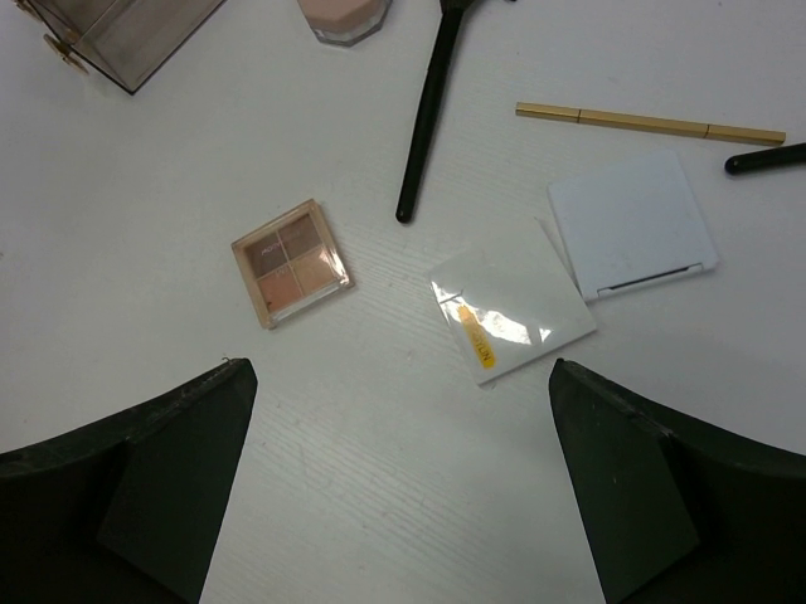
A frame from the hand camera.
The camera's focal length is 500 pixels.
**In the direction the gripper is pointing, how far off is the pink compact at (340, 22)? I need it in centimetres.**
To be level with the pink compact at (340, 22), the gripper must still advance 28.7 centimetres.

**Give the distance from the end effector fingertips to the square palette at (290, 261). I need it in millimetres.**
Straight-line range from the fingertips to the square palette at (290, 261): 205 millimetres.

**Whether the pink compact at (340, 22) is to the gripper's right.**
no

